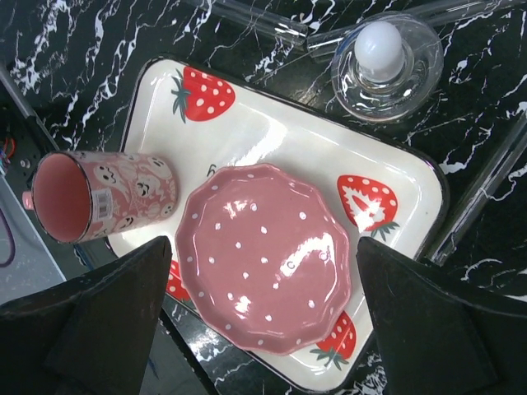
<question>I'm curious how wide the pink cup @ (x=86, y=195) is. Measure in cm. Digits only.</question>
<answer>8.1</answer>
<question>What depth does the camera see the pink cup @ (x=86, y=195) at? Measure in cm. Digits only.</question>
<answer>28.1</answer>
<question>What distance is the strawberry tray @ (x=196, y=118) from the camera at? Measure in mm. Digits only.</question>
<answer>361</answer>
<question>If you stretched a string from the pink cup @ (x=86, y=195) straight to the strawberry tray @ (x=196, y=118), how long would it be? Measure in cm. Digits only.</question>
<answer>14.2</answer>
